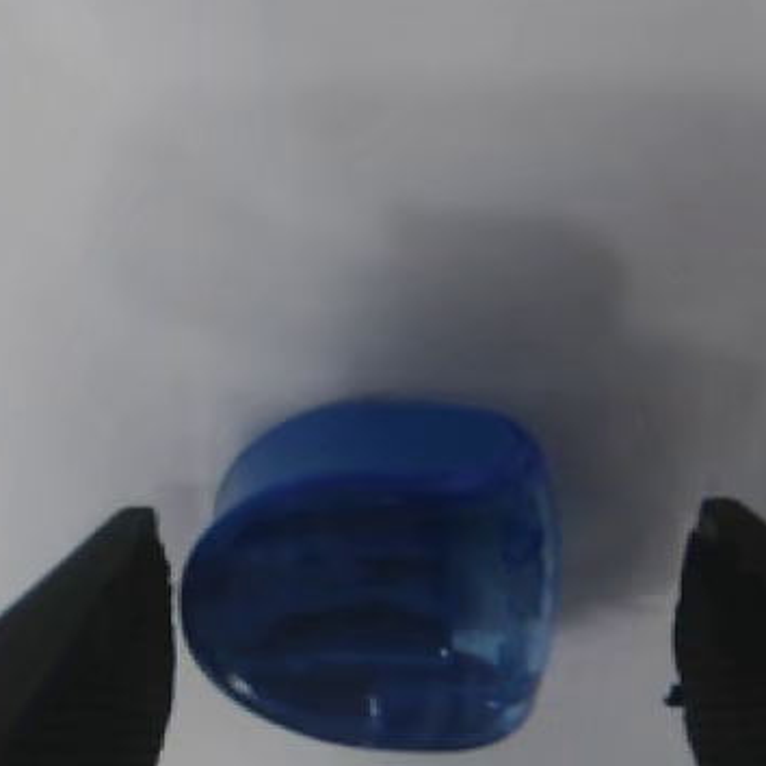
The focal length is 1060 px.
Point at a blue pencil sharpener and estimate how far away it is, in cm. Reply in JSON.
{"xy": [368, 600], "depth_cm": 11.7}
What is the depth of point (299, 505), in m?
0.113
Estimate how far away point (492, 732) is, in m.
0.121
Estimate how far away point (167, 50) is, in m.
0.113
